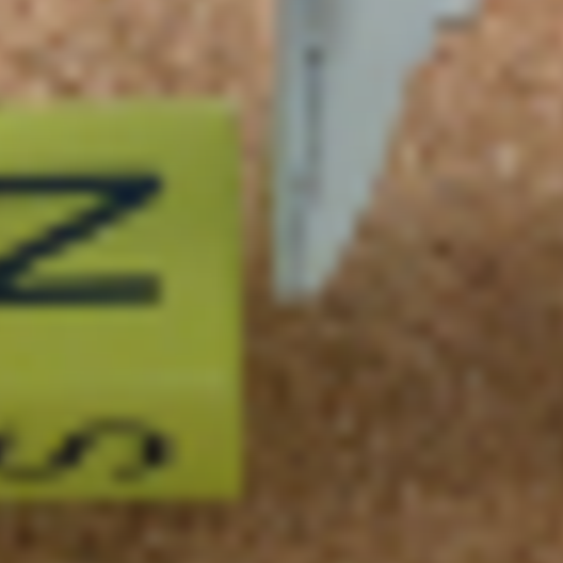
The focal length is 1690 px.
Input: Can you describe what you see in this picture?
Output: A yellow-green object with dark lettering sits at the left, next to a pale grey, tapered piece pointing down over a speckled brown surface.
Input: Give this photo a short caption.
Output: Lettered object beside a pale tapered tip
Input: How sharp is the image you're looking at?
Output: It's quite blurry, with soft edges and little fine detail.
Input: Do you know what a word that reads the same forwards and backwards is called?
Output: It's called a palindrome, and "level" is an example.
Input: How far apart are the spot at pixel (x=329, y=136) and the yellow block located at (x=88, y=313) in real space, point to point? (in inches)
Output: 1.2
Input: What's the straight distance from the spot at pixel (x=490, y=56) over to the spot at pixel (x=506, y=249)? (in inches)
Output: 1.2
